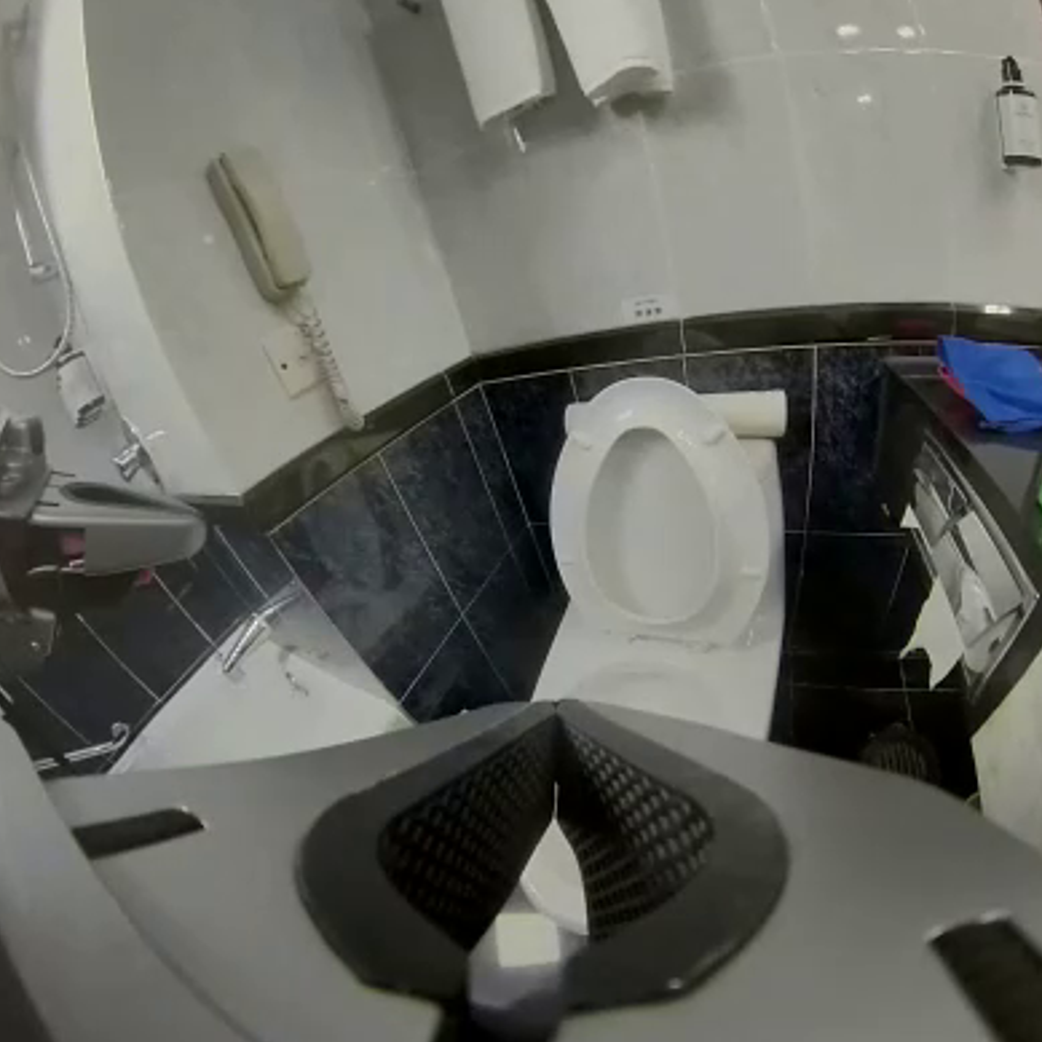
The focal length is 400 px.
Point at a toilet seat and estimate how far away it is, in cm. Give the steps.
Location: (660, 529)
Edges: (552, 493), (766, 524)
Apparent size = √((766 − 552)² + (524 − 493)²) = 216 px
Physical size ≈ 33.5 cm
Distance from the camera = focal length × physical size ÷ apparent size = 400 × 33.5 ÷ 216 = 62.0 cm
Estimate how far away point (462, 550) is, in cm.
87.2
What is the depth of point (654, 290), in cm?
66.9
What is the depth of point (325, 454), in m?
0.566
